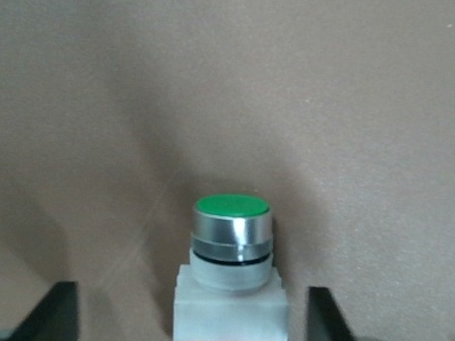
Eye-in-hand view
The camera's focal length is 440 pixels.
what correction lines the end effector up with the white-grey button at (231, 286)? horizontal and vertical 14 mm right, 25 mm up.
